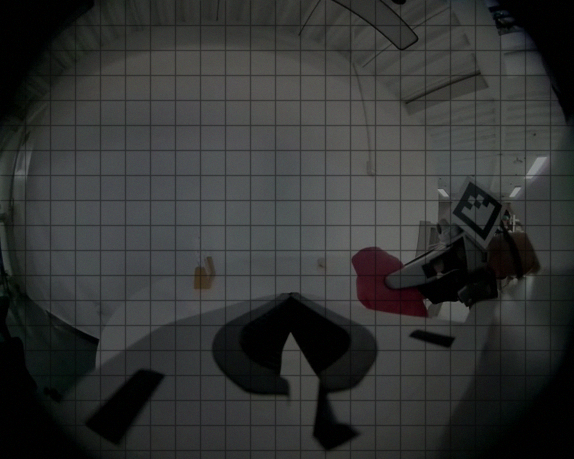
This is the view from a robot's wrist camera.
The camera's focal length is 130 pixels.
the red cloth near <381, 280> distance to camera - 174 mm
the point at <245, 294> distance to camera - 321 mm
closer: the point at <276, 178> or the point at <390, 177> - the point at <276, 178>
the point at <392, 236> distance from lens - 913 mm
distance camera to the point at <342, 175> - 698 mm
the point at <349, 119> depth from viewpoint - 688 mm
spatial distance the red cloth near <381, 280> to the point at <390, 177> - 1056 mm
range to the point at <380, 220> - 843 mm
